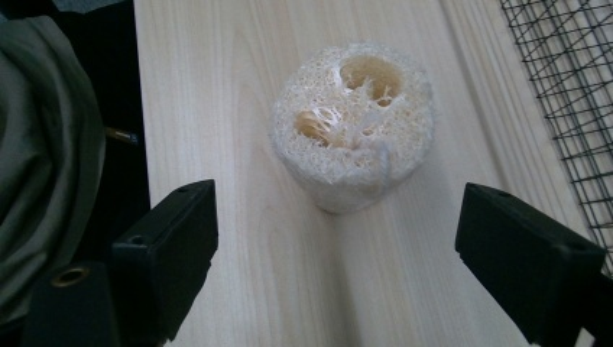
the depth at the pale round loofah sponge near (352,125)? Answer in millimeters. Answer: It's 110 millimeters away.
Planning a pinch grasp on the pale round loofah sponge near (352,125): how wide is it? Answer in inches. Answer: roughly 2.3 inches
